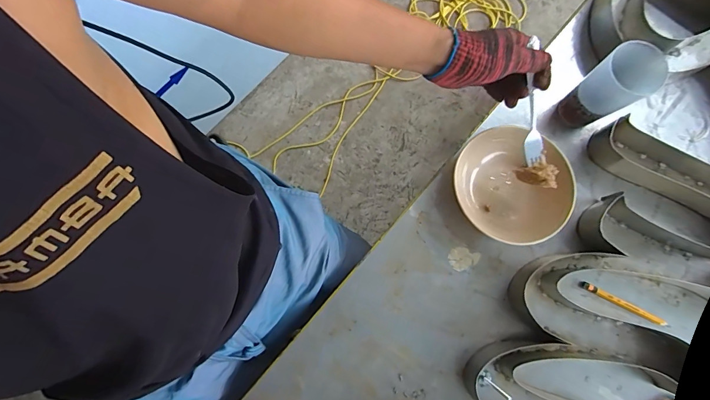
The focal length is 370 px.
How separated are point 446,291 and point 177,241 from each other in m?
0.40

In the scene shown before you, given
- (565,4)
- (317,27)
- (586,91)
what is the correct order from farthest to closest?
(565,4)
(586,91)
(317,27)

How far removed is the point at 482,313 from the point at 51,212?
1.683 ft

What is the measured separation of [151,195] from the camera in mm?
230

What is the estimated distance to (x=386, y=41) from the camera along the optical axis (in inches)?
16.23

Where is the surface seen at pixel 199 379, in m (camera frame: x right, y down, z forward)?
(-0.203, 0.233, 0.479)

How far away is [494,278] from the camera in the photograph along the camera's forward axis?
54.5cm

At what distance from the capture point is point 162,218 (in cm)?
24.6

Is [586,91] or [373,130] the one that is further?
[373,130]

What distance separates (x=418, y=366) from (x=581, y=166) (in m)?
0.40

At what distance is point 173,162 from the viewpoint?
23.4cm

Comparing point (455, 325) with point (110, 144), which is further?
point (455, 325)

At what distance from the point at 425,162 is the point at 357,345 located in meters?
0.94

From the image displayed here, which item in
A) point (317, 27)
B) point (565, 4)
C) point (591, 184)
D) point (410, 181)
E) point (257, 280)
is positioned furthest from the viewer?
point (565, 4)

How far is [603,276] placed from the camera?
0.55m

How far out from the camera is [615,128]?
1.832 ft

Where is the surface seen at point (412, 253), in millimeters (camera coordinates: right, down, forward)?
(85, 80, 555)

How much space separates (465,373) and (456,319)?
7.5cm

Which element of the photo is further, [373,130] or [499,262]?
[373,130]

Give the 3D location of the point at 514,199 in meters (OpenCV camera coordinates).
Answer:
(0.238, -0.001, 0.554)

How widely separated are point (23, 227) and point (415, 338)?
18.40 inches

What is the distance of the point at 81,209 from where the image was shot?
201 mm

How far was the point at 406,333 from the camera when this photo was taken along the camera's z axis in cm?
53.3
